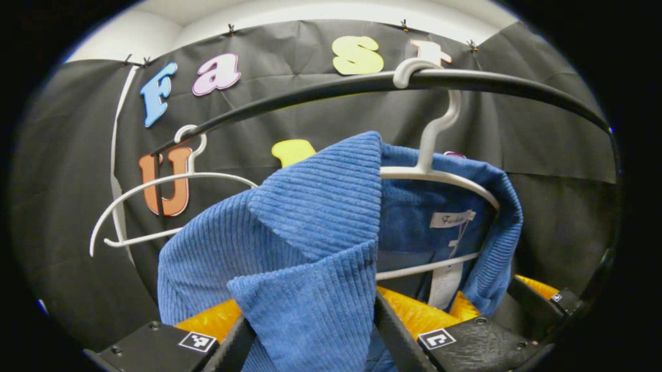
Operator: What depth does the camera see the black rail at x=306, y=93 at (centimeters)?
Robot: Maybe 15cm.
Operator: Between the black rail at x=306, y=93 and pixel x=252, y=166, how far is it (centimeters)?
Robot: My estimate is 52cm.
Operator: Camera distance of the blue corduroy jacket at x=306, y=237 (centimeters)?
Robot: It's 9cm away.
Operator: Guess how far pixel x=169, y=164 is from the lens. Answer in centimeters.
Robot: The camera is 58cm from pixel x=169, y=164.
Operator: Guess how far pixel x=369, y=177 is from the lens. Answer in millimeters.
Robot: The camera is 108mm from pixel x=369, y=177.
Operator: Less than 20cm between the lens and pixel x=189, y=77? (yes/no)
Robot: No
